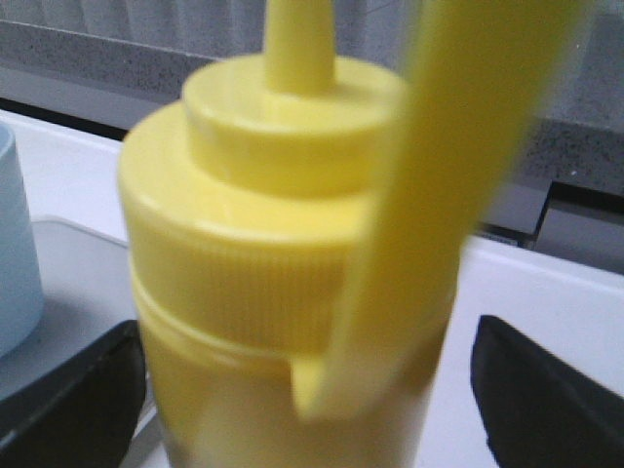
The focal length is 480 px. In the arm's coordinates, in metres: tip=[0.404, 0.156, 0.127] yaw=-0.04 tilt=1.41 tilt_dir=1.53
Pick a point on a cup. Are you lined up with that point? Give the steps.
Cup: at (20, 282)
Spot straight below the gripper: (321, 354)
Gap right in the image ≈ -0.118 m
Gap up in the image ≈ 0.070 m
Image right, in the arm's axes = (cos(yaw), sin(yaw)) = (cos(-0.04), sin(-0.04)) = (0.999, -0.040)
Image up, in the arm's axes = (-sin(yaw), cos(yaw)) = (0.040, 0.999)
Move = gap right × image right + gap up × image up = -0.118 × (0.999, -0.040) + 0.070 × (0.040, 0.999) = (-0.115, 0.075) m
Target = tip + move = (0.404, 0.156) + (-0.115, 0.075) = (0.289, 0.231) m
Length of the move = √((-0.115)² + 0.075²) = 0.137 m
Lined up (within 0.02 m)? 0.137 ≥ 0.02, so no
